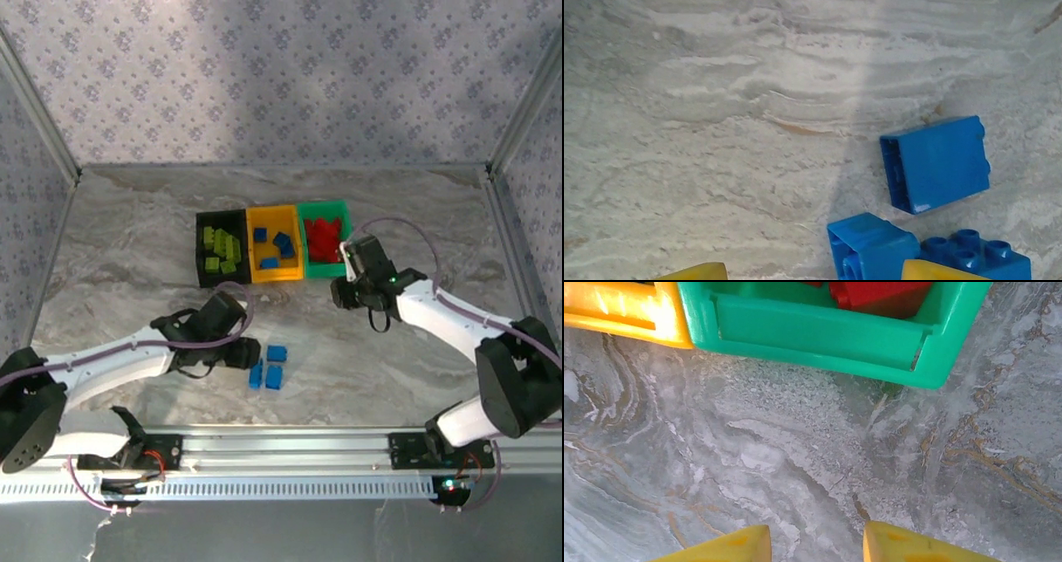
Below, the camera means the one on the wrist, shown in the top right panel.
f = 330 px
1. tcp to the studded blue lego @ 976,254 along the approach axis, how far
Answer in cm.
2.9 centimetres
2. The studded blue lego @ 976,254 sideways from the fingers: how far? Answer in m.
0.063 metres right
